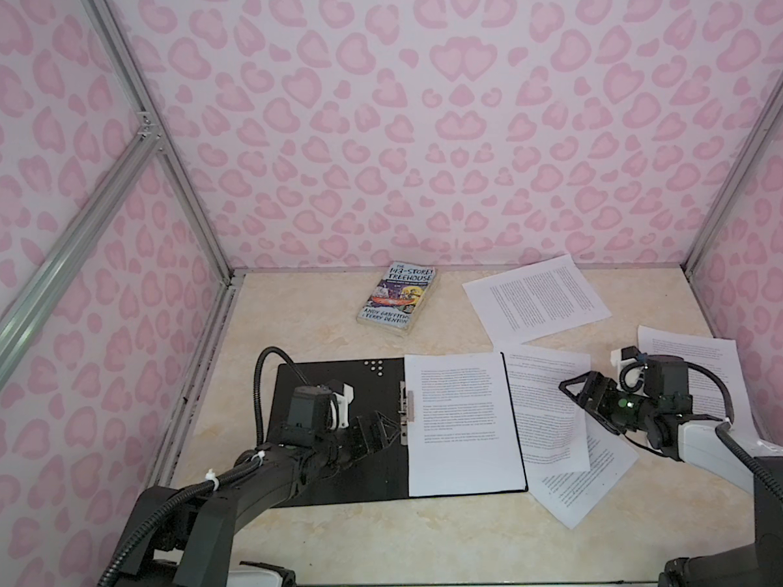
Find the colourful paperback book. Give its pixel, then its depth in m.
(394, 301), 1.133 m
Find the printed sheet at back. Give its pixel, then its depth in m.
(546, 296), 1.181 m
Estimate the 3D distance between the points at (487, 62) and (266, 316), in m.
0.73
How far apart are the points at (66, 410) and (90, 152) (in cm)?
42.0
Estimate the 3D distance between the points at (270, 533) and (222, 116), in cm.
78.8
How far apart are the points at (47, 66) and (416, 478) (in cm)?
87.1
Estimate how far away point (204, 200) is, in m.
1.11
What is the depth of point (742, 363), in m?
1.06
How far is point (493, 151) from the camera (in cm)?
103.1
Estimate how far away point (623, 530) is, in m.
0.84
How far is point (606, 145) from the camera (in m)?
1.02
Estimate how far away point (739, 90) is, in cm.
92.8
